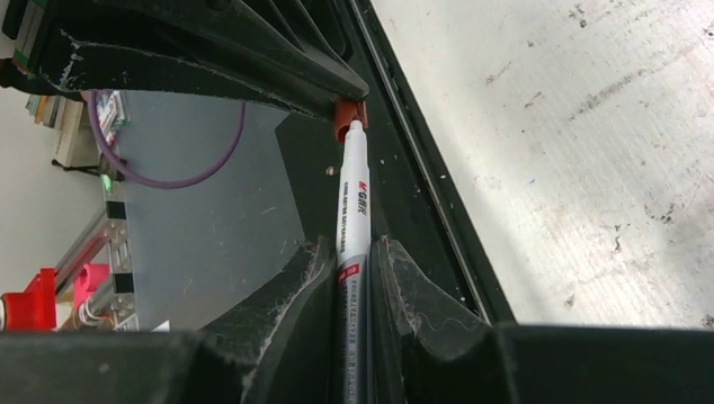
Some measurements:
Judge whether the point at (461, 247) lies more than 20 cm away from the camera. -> yes
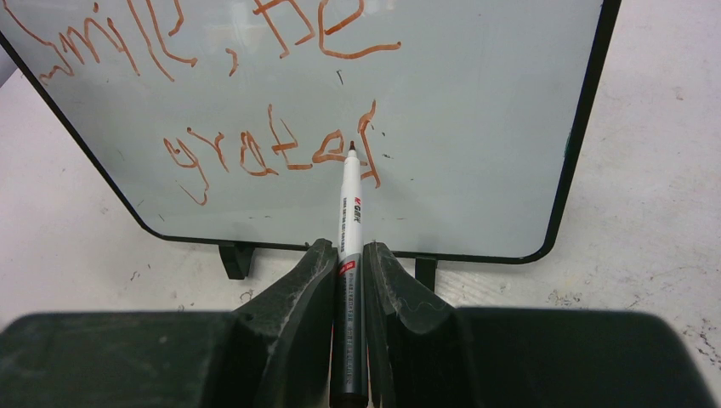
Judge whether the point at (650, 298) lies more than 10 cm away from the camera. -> yes
